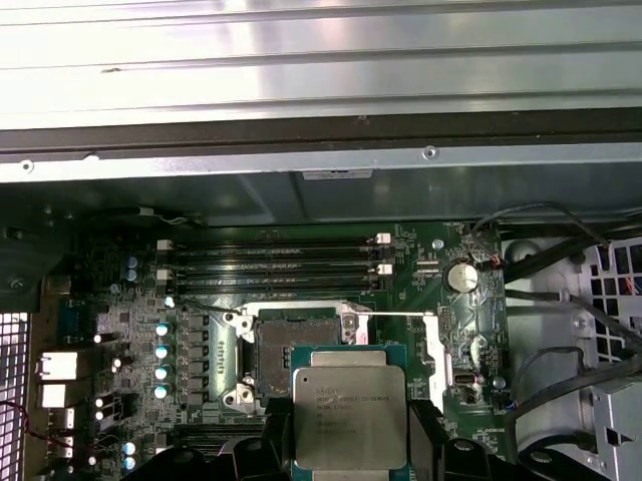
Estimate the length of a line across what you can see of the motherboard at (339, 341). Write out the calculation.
Real size ≈ 28.3 cm
Opposite edges: (88, 357), (506, 331)
Apparent size = √((506 - 88)² + (357 - 331)²) = 419 px
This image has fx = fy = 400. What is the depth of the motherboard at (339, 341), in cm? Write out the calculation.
Distance = focal length × real size / apparent size = 400 × 28.3 / 419 = 27.0 cm
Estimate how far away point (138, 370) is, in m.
0.274
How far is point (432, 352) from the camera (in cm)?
22.4
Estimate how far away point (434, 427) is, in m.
0.125
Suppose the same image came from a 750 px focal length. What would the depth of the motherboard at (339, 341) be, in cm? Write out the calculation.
Distance = focal length × real size / apparent size = 750 × 28.3 / 419 = 50.7 cm
